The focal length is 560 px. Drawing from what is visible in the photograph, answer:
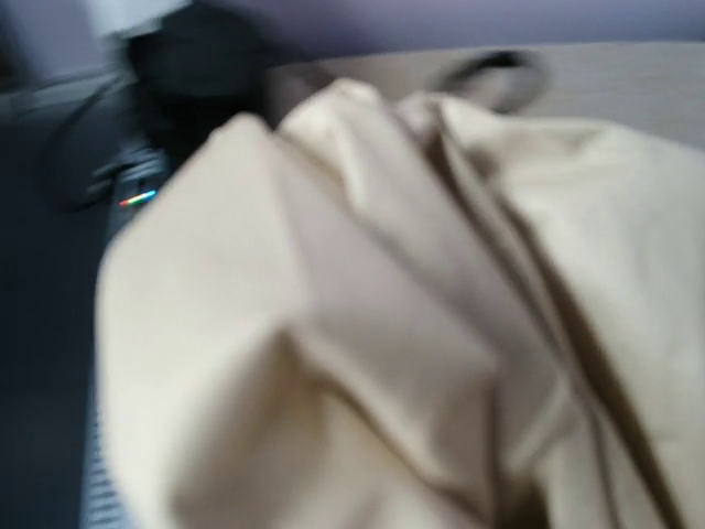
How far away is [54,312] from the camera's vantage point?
1.745 ft

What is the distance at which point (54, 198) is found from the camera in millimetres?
611

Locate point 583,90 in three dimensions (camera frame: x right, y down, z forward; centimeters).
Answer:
(29.2, -21.5, 64.8)

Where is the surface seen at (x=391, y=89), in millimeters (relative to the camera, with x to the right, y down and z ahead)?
(54, -212, 664)

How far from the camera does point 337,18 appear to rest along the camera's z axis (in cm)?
70.3

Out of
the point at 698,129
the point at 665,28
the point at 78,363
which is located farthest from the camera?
the point at 665,28

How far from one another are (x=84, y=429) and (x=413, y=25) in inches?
24.74

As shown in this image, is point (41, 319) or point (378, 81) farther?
point (378, 81)

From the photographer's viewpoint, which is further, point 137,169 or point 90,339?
point 137,169

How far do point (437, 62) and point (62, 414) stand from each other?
0.586m

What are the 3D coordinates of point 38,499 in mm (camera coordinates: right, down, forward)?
(-271, 206, 434)

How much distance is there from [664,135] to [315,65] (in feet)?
1.439

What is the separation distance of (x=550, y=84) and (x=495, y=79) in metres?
0.070

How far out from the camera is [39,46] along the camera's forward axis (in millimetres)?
671

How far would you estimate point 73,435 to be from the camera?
18.23 inches

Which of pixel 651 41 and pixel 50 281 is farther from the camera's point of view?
pixel 651 41

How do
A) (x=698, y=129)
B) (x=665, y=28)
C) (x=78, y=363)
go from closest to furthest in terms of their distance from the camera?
(x=78, y=363) → (x=698, y=129) → (x=665, y=28)

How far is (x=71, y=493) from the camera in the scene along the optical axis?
43.7 cm

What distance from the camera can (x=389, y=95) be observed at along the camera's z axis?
2.162 feet

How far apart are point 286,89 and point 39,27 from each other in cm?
34.3

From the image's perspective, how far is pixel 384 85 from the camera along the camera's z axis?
2.192 ft

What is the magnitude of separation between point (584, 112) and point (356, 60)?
0.957 ft

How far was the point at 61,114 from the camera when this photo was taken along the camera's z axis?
0.688 m
